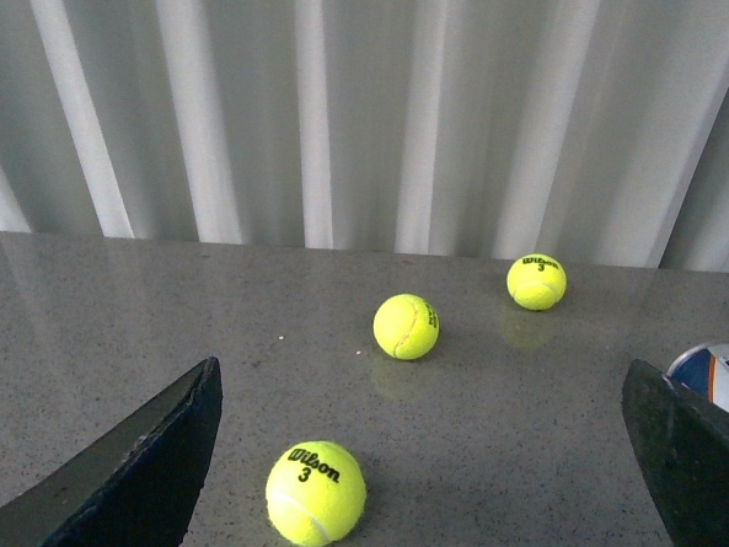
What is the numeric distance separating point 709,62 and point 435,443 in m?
0.531

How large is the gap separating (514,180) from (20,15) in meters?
0.640

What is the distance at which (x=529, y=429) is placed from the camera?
0.437 meters

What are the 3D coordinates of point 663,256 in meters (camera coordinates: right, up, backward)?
(0.448, 0.026, -0.723)

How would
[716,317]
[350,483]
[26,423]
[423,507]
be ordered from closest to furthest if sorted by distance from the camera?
1. [350,483]
2. [423,507]
3. [26,423]
4. [716,317]

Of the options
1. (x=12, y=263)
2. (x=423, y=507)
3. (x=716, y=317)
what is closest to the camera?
(x=423, y=507)

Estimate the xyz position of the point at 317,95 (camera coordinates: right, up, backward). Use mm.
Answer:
(-56, 216, -596)

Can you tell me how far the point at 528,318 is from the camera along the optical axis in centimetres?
59.2

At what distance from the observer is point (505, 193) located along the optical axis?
0.674 m

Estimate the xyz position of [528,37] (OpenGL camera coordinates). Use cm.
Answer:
(19.2, 27.7, -57.0)

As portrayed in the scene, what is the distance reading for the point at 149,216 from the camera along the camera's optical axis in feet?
2.383

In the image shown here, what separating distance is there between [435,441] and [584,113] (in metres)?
0.443

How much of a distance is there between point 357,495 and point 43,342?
39.1 centimetres

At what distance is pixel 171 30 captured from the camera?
56.6 centimetres

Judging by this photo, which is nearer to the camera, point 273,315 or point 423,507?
point 423,507

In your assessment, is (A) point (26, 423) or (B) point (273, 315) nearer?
(A) point (26, 423)

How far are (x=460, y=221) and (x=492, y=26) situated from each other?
0.253 m

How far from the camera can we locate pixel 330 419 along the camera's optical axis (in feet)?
1.439

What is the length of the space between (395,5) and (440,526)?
1.742 feet

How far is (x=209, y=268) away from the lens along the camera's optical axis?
0.663m

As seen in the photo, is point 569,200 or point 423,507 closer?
point 423,507

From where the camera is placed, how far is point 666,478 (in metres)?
0.085

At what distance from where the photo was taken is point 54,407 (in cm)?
44.0
